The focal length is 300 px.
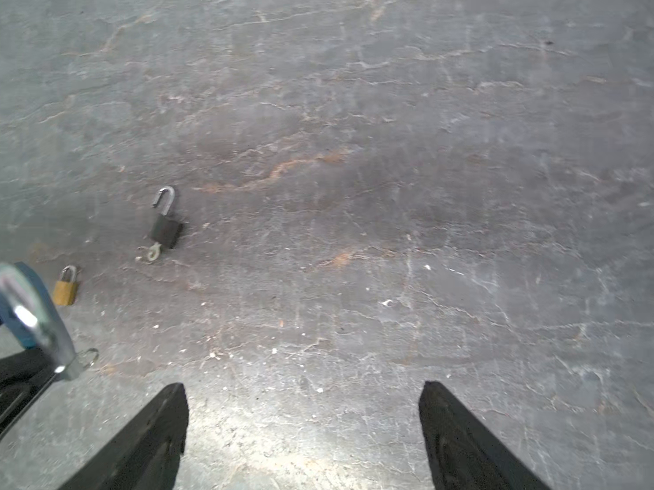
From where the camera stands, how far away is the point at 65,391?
30.5 cm

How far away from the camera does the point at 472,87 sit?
300mm

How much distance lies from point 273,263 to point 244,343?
78mm

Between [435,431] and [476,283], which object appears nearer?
[435,431]

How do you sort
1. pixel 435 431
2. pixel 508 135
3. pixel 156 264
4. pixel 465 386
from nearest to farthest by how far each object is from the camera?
pixel 435 431 → pixel 465 386 → pixel 508 135 → pixel 156 264

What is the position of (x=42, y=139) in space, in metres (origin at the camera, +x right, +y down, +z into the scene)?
(-0.394, -0.136, 0.374)

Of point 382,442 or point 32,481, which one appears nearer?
point 382,442

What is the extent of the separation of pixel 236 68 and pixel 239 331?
0.939 feet

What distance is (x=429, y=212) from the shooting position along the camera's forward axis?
0.935 ft

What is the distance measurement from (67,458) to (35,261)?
0.215 m

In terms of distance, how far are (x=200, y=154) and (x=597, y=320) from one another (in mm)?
399

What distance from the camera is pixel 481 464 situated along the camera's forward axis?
0.225ft

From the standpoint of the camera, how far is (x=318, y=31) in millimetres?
337

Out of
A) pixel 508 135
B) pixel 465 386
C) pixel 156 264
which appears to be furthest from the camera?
pixel 156 264

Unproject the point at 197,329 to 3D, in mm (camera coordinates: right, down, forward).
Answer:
(-134, 81, 296)

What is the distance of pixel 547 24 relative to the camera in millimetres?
300

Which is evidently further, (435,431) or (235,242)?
(235,242)

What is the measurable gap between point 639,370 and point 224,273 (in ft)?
1.151

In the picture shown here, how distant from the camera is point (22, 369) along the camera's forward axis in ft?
0.320

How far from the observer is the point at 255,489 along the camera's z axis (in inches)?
10.38

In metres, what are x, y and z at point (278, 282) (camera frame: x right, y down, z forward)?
(-0.050, 0.035, 0.293)

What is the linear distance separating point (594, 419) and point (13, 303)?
0.361 m

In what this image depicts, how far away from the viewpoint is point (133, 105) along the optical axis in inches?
14.18
